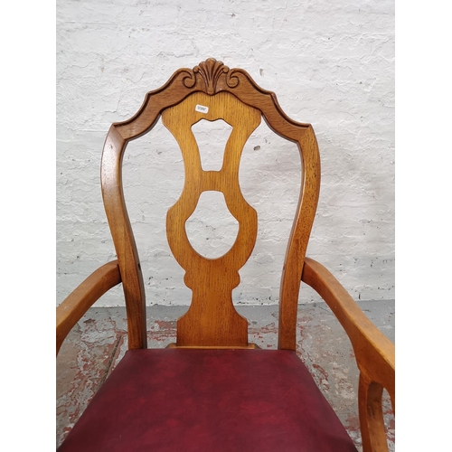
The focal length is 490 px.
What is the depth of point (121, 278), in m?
1.031
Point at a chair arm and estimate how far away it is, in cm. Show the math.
Pixel: (355, 328)
Opposite edges: (308, 258), (393, 408)
Size in the image = √((393 - 308)² + (408 - 258)²) = 172 px
Physical size ≈ 27.3 cm
Distance = focal length × physical size / size in the image = 490 × 27.3 / 172 = 77.8 cm
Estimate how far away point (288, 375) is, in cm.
92.8
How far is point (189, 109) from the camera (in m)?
1.027
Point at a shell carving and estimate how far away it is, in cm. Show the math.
Pixel: (210, 76)
Opposite edges: (183, 77), (236, 77)
Size in the image = 236 - 183 = 53 px
Physical size ≈ 10.8 cm
Distance = focal length × physical size / size in the image = 490 × 10.8 / 53 = 99.8 cm
